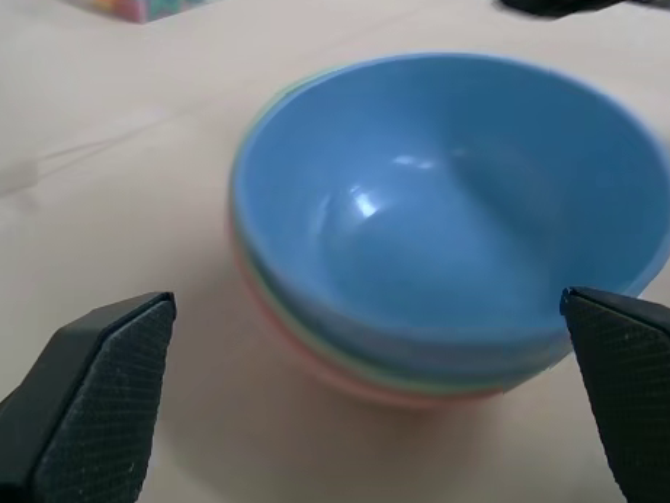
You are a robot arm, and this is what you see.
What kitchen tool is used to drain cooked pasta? A colander
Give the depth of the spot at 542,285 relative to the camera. 8.2 in.
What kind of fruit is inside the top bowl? None; the top bowl is empty.
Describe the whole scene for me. A stack of nested bowls sits on a pale, light-coloured surface between two dark gripper fingers. Part of a colourful object shows at the top left, and something dark and blurry is at the top right.
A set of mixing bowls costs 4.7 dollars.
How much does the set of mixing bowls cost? The set of mixing bowls costs 4.7 dollars.
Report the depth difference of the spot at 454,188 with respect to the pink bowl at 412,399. 3.3 in.
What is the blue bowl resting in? The blue bowl is nested in other bowls, with a green rim and a pink one showing beneath it.
